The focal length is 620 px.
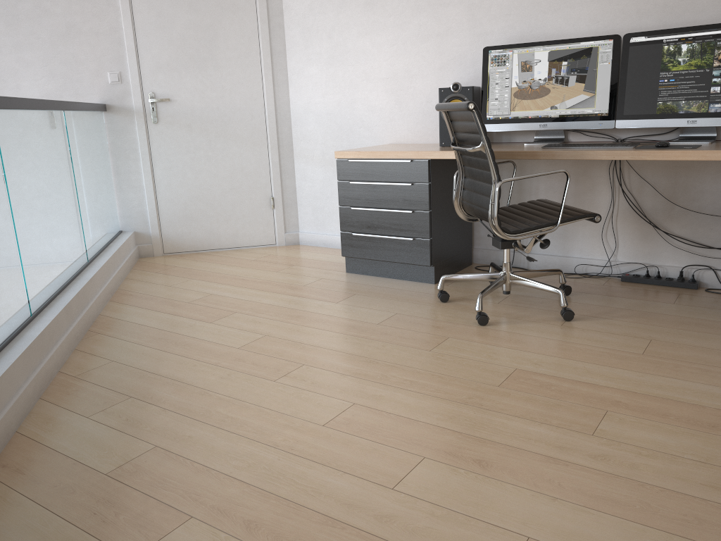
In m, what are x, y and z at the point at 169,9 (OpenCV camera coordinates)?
(-1.30, -1.77, 4.24)

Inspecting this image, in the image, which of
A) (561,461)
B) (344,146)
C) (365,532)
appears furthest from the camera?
(344,146)

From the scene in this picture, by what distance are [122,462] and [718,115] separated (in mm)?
2891

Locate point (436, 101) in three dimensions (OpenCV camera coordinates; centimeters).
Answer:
(47, -105, 388)

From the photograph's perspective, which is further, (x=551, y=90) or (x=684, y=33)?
(x=551, y=90)

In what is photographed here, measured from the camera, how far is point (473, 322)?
289 cm

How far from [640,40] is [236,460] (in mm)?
2722

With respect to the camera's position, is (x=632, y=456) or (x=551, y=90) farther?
(x=551, y=90)

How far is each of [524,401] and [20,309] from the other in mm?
1972

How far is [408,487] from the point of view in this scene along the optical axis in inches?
65.7

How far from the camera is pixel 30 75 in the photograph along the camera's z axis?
13.7 ft

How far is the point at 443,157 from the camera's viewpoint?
3.28 metres

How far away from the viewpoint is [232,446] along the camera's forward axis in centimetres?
192

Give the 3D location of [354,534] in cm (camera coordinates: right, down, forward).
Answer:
(-1, 63, 150)

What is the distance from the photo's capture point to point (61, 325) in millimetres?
2699

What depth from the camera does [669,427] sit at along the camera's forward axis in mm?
1907

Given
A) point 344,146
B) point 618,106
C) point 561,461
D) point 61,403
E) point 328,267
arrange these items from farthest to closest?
1. point 344,146
2. point 328,267
3. point 618,106
4. point 61,403
5. point 561,461

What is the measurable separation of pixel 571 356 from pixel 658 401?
0.43 metres

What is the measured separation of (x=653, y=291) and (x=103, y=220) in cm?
330

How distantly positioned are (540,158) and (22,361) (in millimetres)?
2367

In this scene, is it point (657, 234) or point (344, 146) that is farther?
point (344, 146)

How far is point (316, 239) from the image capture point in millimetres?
4674

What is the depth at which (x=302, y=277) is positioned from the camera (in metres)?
3.82
